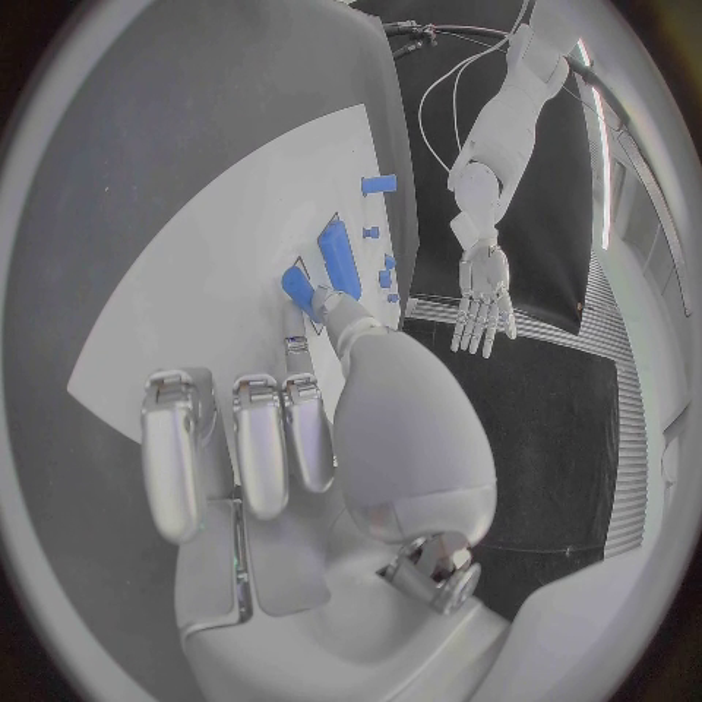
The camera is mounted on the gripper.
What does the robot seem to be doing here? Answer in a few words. Picking up or placing a blue piece
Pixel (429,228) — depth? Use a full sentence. From the viewpoint of this photo, pixel (429,228) is 30.3 inches away.
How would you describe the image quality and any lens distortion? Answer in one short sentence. The image is slightly soft, with strong fisheye distortion and dark corners.
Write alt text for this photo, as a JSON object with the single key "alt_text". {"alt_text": "Fisheye wrist view of a pale robot hand reaching for blue pieces on a white surface, with another robot arm hanging nearby."}
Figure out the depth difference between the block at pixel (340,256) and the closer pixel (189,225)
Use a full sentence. The additional distance from the camera to the block at pixel (340,256), beyond pixel (189,225), is 3.0 inches.
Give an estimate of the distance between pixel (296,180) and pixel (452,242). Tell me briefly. The distance separating pixel (296,180) and pixel (452,242) is roughly 34.3 inches.
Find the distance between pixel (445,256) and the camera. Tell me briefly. The camera is separated from pixel (445,256) by 32.7 inches.
